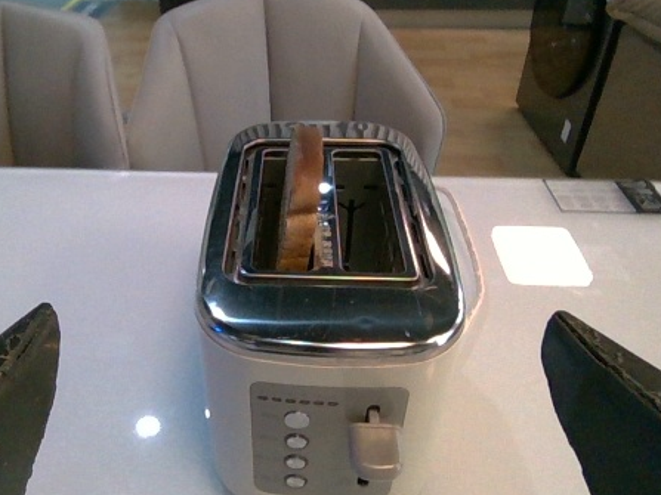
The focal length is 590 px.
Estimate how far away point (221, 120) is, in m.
0.945
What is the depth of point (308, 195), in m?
0.360
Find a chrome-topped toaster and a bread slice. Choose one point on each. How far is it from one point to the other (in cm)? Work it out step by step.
Chrome-topped toaster: pixel (329, 353), depth ≈ 29.6 cm
Bread slice: pixel (305, 157), depth ≈ 37.9 cm
Offset across the image ≈ 10.5 cm
Depth offset = 37.9 - 29.6 = 8.3 cm
Total distance = √(offset across the image² + depth offset²) = √(10.5² + 8.3²) = 13.4 cm
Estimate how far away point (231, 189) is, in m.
0.422
